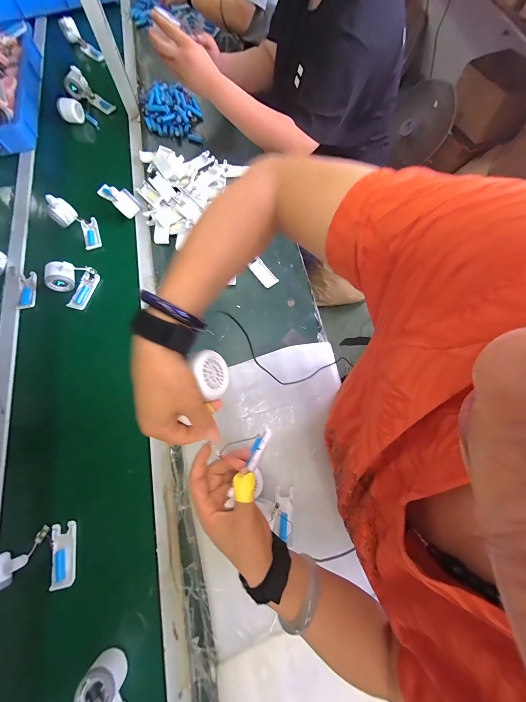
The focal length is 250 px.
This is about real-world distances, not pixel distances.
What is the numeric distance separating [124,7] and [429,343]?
1836 mm

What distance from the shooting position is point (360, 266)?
208 millimetres

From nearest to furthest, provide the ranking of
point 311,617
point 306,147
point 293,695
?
point 311,617 < point 293,695 < point 306,147

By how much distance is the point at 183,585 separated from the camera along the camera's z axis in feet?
1.53

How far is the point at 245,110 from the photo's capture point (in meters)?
0.70

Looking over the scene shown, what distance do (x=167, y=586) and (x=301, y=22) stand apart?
1.44 metres

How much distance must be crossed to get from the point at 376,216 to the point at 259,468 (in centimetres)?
49.6

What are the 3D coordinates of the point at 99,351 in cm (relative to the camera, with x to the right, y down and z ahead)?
(-50.9, 0.1, 78.6)

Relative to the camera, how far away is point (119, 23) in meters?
1.07

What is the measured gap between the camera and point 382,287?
8.08 inches

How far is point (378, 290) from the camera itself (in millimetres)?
211

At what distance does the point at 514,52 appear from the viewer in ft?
4.35

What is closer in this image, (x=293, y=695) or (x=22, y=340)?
(x=293, y=695)

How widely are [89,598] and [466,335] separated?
0.93 m

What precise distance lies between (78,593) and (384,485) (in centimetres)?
80.0

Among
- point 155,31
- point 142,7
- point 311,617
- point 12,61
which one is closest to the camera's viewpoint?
point 311,617

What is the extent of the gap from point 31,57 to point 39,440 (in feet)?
4.20

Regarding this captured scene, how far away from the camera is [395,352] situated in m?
0.21

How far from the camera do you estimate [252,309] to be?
0.66 m

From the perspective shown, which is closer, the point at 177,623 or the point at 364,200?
the point at 364,200

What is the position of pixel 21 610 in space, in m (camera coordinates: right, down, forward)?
(-0.508, 0.545, 0.532)

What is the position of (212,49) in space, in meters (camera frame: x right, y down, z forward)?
(-0.141, -0.846, 0.712)

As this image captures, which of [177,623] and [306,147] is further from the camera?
[306,147]
